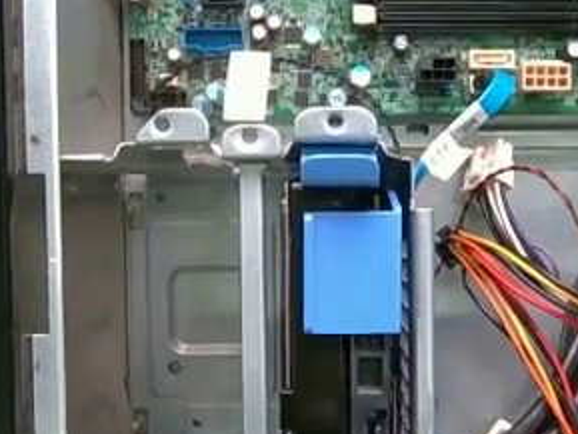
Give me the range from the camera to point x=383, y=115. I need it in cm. 31.3 cm
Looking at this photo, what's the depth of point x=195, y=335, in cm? 32.9 cm
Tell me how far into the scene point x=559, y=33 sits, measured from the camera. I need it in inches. 11.9 in
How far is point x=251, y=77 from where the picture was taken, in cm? 25.1 cm
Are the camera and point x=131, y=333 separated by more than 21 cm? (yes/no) yes
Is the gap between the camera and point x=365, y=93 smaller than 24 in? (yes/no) yes
